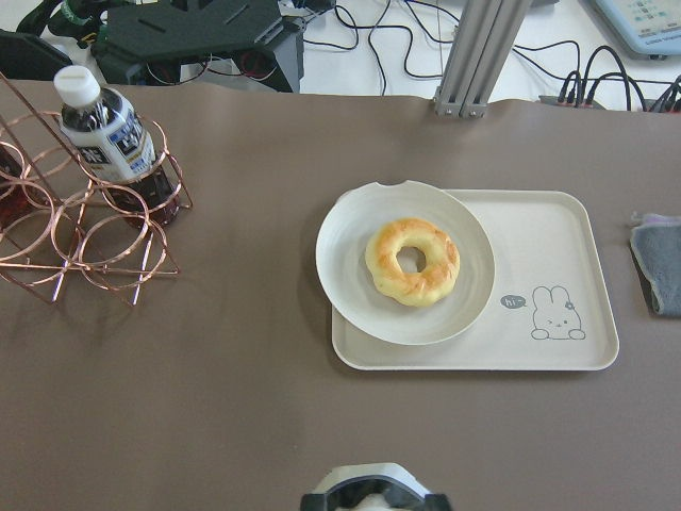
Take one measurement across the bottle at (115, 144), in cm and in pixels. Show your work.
Actual size ≈ 6.1 cm
Opposite edges: (88, 165), (142, 125)
Apparent size = √((142 - 88)² + (165 - 125)²) = 67 px
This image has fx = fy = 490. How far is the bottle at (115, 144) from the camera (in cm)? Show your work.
Depth = focal length × actual size / apparent size = 490 × 6.1 / 67 = 44.6 cm
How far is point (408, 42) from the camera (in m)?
0.878
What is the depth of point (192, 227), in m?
0.584
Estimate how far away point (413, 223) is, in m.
0.553
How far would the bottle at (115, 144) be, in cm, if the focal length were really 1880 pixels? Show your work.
Depth = focal length × actual size / apparent size = 1880 × 6.1 / 67 = 171.2 cm
